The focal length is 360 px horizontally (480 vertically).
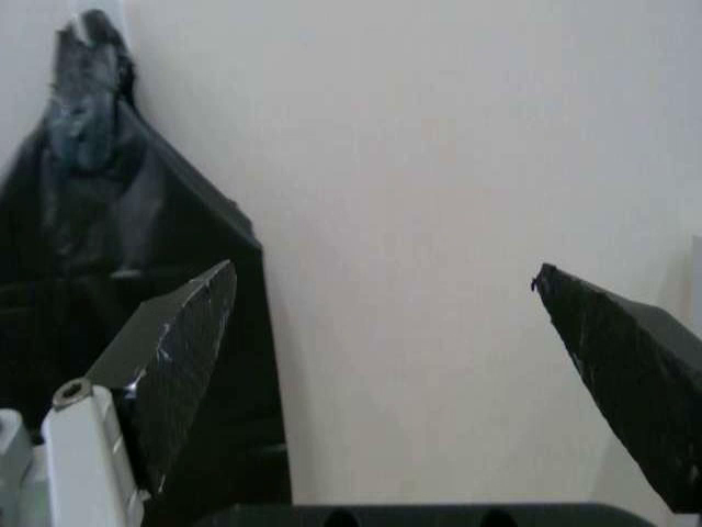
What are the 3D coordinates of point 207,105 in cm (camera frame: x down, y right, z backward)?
(-12.4, -14.4, -36.4)

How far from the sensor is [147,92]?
361 millimetres

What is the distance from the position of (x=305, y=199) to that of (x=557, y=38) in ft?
0.947

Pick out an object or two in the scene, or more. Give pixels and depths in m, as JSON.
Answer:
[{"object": "flat black bag", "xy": [98, 221], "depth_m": 0.337}]

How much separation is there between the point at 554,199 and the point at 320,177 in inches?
9.97

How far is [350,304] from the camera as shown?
1.289ft

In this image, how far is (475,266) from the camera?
39.1 cm

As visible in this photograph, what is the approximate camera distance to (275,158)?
372 millimetres

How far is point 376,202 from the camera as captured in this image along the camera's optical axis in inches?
14.96

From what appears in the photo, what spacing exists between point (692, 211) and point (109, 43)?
0.609 metres

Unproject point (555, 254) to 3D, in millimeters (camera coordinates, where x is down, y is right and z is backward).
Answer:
(-11, 230, -391)

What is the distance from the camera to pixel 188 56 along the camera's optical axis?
357 mm

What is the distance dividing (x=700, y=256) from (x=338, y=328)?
16.07 inches

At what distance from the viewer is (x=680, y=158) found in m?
0.381

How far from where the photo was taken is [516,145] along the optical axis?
0.376 m
